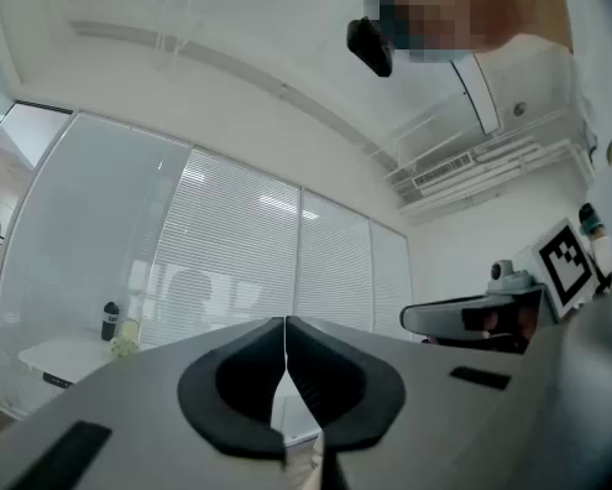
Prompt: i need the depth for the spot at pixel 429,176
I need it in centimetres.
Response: 283.7

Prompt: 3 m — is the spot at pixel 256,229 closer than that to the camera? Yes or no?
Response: yes

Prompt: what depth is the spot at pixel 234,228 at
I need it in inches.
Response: 58.0

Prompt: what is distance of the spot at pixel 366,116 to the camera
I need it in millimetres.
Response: 2326

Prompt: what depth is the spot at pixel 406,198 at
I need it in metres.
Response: 3.628

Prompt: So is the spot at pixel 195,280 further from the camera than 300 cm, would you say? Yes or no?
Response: no

